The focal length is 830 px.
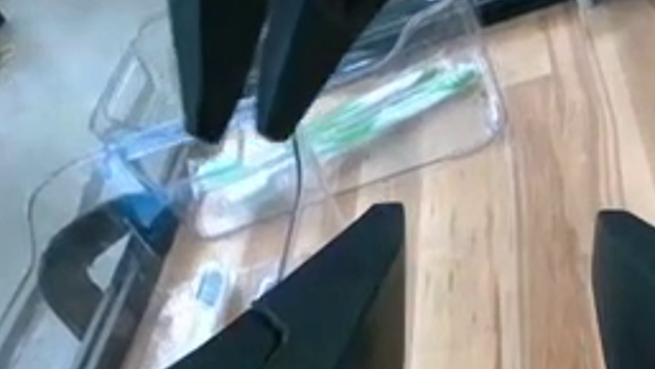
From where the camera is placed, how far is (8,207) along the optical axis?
2961mm

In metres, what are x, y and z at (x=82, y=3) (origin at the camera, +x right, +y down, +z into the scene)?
(-1.300, -0.981, 4.548)

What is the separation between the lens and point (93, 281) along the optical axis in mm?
571

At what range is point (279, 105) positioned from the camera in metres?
0.215

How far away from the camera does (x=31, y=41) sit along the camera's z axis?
4.345m

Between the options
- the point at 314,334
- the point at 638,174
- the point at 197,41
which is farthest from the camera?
the point at 638,174

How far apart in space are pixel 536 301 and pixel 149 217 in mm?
284

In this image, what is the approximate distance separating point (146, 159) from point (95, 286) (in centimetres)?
9.9

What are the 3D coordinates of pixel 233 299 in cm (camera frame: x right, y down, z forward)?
(-5.4, 6.7, 50.7)

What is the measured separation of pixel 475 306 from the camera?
1.364 feet

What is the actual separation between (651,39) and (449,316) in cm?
23.7

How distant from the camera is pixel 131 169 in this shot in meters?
0.537

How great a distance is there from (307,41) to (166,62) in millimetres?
463

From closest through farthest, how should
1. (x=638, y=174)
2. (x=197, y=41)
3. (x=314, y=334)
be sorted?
(x=314, y=334) < (x=197, y=41) < (x=638, y=174)

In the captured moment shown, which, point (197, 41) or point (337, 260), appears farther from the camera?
point (197, 41)

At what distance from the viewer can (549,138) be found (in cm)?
48.7

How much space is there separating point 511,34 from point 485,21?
1.31 inches

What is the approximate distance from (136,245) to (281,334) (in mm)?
514

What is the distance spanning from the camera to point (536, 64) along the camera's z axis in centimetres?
55.3

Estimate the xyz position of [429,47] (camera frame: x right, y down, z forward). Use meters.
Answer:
(0.078, -0.105, 0.616)

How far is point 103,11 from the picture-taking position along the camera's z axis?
4227 millimetres

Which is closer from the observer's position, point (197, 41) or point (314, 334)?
point (314, 334)
